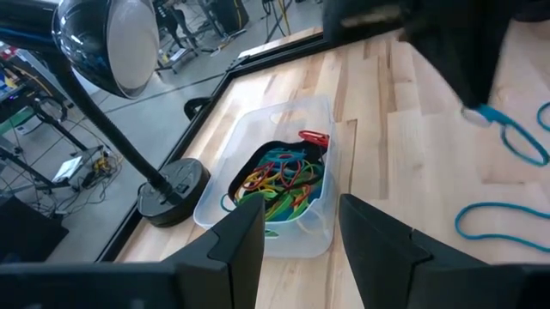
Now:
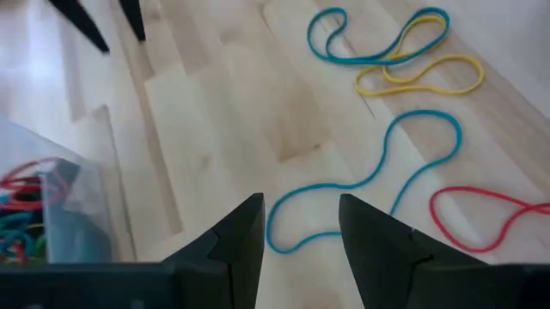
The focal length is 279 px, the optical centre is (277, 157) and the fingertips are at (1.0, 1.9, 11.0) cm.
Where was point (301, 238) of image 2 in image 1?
[483, 233]
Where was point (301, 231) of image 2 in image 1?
[485, 229]
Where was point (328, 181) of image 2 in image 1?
[526, 206]
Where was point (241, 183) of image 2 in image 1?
[443, 186]
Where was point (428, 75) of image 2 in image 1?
out of view
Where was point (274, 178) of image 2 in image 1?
[474, 191]
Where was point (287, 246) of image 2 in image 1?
[470, 234]
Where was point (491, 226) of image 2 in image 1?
out of view
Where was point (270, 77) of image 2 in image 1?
[490, 131]
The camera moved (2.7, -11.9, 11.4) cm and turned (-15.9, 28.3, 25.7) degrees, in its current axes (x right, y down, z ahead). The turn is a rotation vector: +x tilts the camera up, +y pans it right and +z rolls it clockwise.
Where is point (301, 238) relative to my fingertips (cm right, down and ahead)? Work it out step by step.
Same point in image 1: (483, 233)
Lens distortion: small
With the camera's turn undone = (483, 233) rotated by (15.9, -28.3, -25.7) degrees = (314, 97)
Shift in y = 97 - 238 = -141 px
Pixels from centre = 97 - 157 = -60 px
Depth = (focal length × move down - pixels from centre × move ahead) / shift = (279 × (-11.9) - (-60) × 11.4) / (-141) = (-3320.1 - (-684)) / (-141) = -2636.1 / (-141) = 18.7 cm
Right of the camera = (x - centre x) × depth / focal length = (301 - 277) × 18.7 / 279 = 1.6 cm
Down from the camera = (y - centre y) × depth / focal length = (238 - 157) × 18.7 / 279 = 5.4 cm
From the fingertips = (right, down, depth) - fingertips = (1.6, 5.4, 18.7) - (1.0, 1.9, 11.0) = (0.6, 3.5, 7.7) cm
Between the fingers? no
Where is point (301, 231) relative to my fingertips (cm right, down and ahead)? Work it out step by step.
Same point in image 1: (485, 229)
Lens distortion: small
With the camera's turn undone = (485, 229) rotated by (15.9, -28.3, -25.7) degrees = (314, 94)
Shift in y = 94 - 231 = -137 px
Pixels from centre = 94 - 157 = -63 px
Depth = (focal length × move down - pixels from centre × move ahead) / shift = (279 × (-11.9) - (-63) × 11.4) / (-137) = (-3320.1 - (-718.2)) / (-137) = -2601.9 / (-137) = 19.0 cm
Right of the camera = (x - centre x) × depth / focal length = (301 - 277) × 19.0 / 279 = 1.6 cm
Down from the camera = (y - centre y) × depth / focal length = (231 - 157) × 19.0 / 279 = 5.0 cm
From the fingertips = (right, down, depth) - fingertips = (1.6, 5.0, 19.0) - (1.0, 1.9, 11.0) = (0.6, 3.1, 8.0) cm
Between the fingers? no
